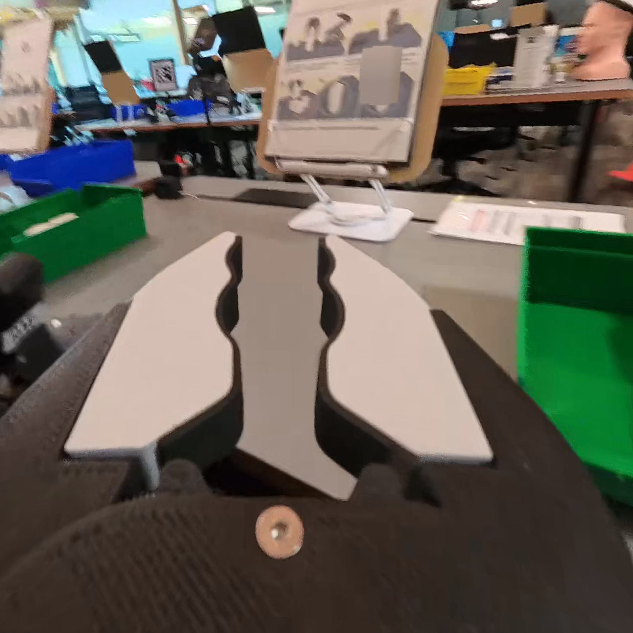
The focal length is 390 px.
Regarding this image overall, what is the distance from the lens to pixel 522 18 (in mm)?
4408

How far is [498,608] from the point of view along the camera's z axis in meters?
0.05

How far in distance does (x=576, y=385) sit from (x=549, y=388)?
2.6 centimetres

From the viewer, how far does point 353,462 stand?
0.260 ft

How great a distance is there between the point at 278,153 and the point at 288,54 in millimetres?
189

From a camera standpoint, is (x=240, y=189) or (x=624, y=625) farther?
(x=240, y=189)

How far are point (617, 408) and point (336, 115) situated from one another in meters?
0.55

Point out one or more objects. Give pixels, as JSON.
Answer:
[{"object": "cubes", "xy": [51, 222]}]

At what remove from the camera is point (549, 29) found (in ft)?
5.21

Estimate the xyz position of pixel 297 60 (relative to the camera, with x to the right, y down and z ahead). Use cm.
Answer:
(-3.8, -48.3, 67.4)

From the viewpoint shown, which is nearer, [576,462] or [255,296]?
[576,462]

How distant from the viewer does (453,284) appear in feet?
1.94

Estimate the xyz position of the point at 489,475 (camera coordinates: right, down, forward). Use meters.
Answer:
(0.026, 0.024, 0.069)

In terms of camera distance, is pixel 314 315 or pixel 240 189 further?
pixel 240 189

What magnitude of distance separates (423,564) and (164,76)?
4409 millimetres

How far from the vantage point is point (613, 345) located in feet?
1.54

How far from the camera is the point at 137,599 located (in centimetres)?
4.8

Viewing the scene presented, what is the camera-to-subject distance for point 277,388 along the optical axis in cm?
44.3
